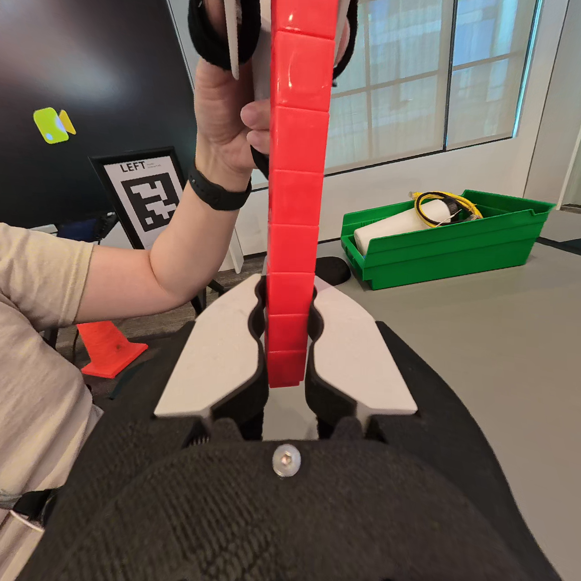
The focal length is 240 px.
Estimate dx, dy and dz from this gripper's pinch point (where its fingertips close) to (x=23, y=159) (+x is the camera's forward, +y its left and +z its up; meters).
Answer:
(1.088, 1.349, 0.655)

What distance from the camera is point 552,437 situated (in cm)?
19.9

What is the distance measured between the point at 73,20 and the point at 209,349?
172.3 centimetres

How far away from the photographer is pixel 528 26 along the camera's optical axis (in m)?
2.220

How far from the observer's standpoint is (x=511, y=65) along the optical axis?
2340 mm

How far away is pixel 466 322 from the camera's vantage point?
0.332 metres

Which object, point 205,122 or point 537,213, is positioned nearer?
point 205,122

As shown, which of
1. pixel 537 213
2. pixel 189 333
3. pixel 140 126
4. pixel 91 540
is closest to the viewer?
pixel 91 540

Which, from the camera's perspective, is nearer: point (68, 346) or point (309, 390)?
point (309, 390)

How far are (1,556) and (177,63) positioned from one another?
154.3cm

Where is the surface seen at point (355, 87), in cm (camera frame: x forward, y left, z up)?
(239.4, -63.5, 199.3)

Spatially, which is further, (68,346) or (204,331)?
(68,346)

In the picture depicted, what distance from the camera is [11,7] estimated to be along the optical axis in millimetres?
997

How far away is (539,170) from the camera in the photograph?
2.591 meters

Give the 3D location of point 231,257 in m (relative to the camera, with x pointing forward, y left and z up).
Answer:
(2.599, 0.628, 0.357)

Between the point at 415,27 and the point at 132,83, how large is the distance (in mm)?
2585

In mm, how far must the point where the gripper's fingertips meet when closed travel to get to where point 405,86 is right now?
3221

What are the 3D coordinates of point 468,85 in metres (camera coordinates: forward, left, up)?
(2.405, -1.760, 2.025)

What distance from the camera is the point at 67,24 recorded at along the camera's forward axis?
3.354 feet

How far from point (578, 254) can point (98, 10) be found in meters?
1.790

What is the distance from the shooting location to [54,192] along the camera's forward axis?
1311 millimetres

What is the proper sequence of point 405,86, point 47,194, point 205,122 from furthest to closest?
point 405,86
point 47,194
point 205,122

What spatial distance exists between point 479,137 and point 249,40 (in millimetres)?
3533

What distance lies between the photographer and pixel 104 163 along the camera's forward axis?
0.664 m

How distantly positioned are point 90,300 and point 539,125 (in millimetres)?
3963

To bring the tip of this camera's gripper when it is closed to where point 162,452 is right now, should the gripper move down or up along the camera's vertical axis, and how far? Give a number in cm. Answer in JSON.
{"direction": "down", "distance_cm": 4.3}

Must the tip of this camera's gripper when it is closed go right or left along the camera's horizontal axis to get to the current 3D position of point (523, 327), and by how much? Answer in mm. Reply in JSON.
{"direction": "right", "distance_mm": 292}
